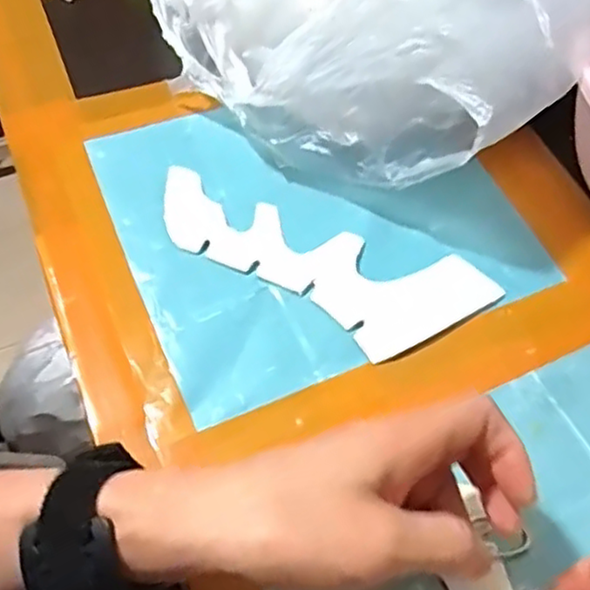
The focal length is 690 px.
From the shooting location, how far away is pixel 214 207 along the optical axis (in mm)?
437

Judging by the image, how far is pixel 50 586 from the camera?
0.794 feet

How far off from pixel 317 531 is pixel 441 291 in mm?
206

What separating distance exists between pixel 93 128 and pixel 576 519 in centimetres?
38.2

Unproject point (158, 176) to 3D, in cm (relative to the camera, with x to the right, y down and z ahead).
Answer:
(-8.9, -7.7, 44.6)

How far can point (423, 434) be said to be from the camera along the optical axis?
0.852 ft

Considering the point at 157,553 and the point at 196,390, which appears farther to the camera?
the point at 196,390

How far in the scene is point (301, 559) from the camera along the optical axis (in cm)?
22.8

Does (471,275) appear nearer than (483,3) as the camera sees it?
No

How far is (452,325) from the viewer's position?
0.397 m

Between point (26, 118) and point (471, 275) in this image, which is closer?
point (471, 275)

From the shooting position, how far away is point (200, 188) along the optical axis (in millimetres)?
446

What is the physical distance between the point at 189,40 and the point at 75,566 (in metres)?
0.363

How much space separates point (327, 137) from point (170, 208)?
0.355 feet

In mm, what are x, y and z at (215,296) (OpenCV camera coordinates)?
(-46, 1, 405)

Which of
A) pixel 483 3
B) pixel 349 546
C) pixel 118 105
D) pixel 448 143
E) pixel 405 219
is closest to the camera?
pixel 349 546

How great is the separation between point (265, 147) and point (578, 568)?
0.973 feet

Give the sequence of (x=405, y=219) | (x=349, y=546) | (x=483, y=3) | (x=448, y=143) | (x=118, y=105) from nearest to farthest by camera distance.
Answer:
(x=349, y=546), (x=483, y=3), (x=448, y=143), (x=405, y=219), (x=118, y=105)

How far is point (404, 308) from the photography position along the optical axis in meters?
0.397

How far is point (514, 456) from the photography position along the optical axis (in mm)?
281

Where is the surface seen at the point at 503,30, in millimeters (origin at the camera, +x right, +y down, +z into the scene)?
(113, -143, 363)

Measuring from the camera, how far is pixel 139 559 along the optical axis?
240 mm

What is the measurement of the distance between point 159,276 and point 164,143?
107mm
